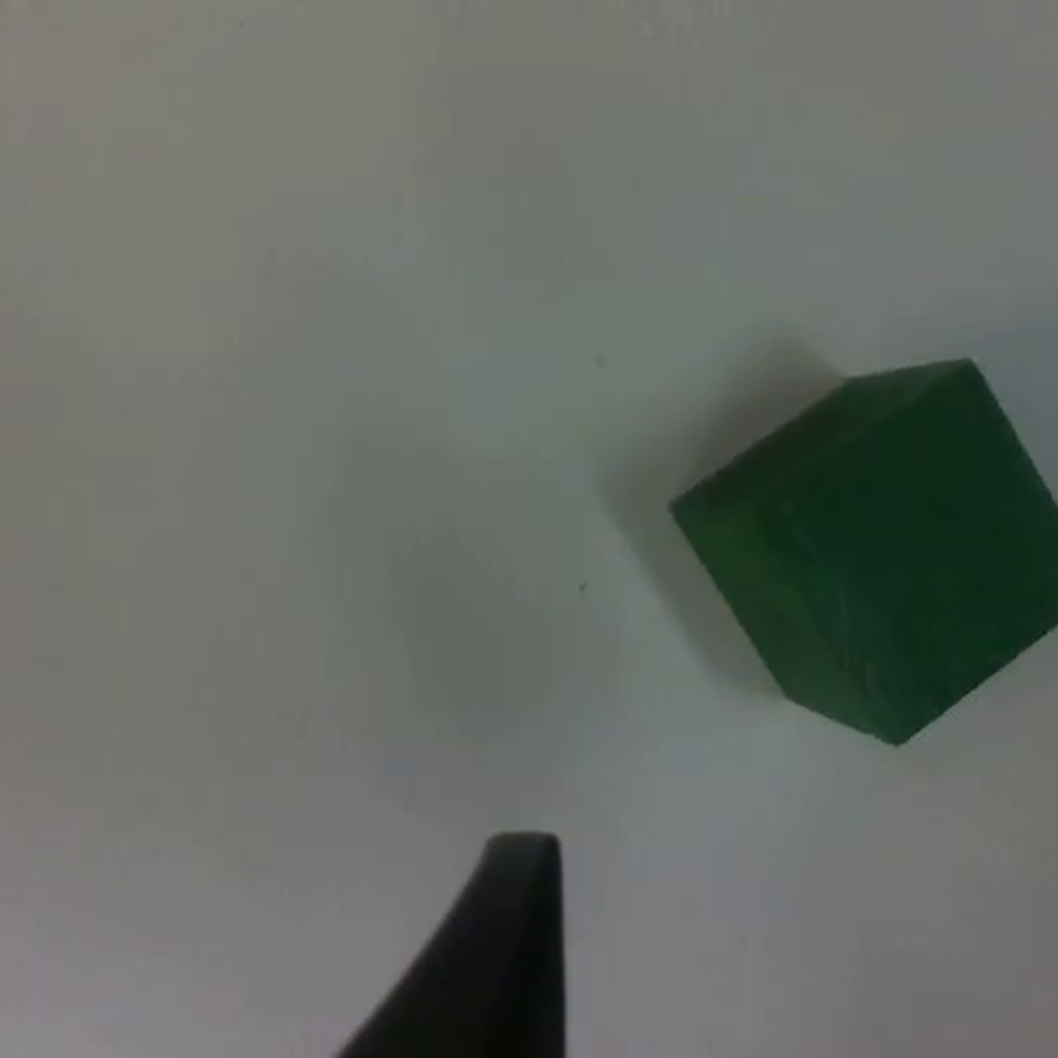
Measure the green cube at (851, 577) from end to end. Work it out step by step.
Real size ≈ 6.3 cm
Opposite edges: (754, 644), (1028, 458)
Size in the image = √((1028 - 754)² + (644 - 458)²) = 331 px
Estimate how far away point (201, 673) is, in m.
0.249
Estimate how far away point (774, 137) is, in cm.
27.6
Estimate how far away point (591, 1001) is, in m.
0.270
